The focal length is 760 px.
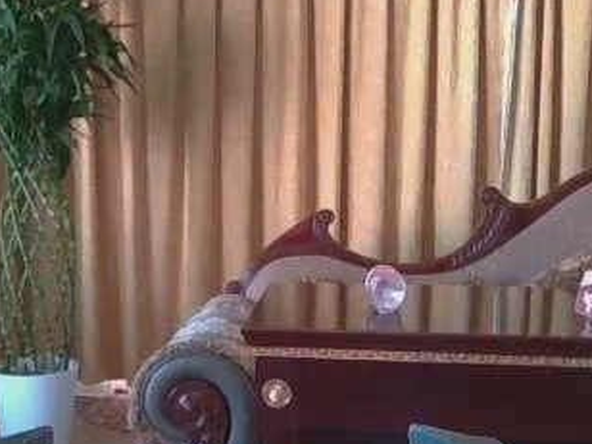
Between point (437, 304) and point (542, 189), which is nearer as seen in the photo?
point (437, 304)

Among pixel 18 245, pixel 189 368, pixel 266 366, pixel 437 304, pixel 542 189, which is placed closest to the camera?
pixel 266 366

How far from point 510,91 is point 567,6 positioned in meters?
0.39

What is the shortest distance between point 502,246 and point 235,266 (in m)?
1.15

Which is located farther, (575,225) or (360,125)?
(360,125)

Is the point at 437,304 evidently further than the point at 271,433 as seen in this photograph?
Yes

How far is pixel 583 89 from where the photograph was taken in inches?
126.97

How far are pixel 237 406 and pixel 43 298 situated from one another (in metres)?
1.18

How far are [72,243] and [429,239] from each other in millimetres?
1482

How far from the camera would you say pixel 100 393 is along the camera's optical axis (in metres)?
3.27

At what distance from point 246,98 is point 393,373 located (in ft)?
7.54

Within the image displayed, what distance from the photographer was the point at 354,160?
323.1cm

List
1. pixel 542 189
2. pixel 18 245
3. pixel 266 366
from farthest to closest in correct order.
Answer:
pixel 542 189 > pixel 18 245 > pixel 266 366

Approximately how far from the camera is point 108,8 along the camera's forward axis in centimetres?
323.3

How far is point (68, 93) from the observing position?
8.398 ft

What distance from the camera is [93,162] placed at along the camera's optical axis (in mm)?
3280

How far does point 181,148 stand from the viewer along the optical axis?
327.5 centimetres

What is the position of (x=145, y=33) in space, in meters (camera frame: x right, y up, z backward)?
(-0.650, 0.807, -3.242)

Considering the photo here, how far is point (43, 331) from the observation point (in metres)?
2.70

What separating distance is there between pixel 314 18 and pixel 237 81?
0.41m

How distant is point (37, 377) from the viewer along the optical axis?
8.247ft

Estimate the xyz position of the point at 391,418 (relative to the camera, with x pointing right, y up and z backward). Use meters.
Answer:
(0.136, -0.286, -1.115)

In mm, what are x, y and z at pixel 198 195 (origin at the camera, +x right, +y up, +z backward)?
(-426, 116, -3291)
